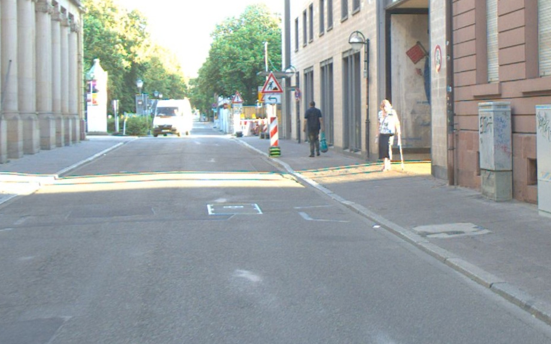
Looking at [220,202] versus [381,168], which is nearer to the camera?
[220,202]

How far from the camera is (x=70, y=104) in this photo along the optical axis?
1979 inches

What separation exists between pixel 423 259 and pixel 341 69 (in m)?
24.1

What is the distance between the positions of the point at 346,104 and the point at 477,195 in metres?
18.0

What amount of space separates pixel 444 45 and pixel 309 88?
2375 cm

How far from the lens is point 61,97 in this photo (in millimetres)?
47359

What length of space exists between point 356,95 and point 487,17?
1493 cm

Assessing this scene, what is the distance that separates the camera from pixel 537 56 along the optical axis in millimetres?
15009

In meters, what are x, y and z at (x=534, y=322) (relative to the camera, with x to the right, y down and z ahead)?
(1.94, 1.08, 7.24)

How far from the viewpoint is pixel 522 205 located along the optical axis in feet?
47.4

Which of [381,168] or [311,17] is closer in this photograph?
[381,168]

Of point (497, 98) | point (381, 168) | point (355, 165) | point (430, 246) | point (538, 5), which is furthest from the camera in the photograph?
point (355, 165)

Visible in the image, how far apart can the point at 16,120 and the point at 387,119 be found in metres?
15.0

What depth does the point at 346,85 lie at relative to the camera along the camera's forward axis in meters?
34.0

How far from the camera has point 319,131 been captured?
32.7m

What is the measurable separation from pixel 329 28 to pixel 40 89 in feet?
42.1

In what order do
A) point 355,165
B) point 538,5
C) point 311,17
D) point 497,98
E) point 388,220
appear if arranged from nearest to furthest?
1. point 388,220
2. point 538,5
3. point 497,98
4. point 355,165
5. point 311,17

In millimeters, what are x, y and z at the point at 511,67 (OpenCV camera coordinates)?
(3897, -1639, 15691)

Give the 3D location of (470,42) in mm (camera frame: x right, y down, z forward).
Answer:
(3674, -2315, 17929)

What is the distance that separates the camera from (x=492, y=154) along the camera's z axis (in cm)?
1577

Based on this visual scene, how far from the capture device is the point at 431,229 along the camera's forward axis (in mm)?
12556

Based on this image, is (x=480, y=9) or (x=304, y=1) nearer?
(x=480, y=9)

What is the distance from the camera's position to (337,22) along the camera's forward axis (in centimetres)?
3490
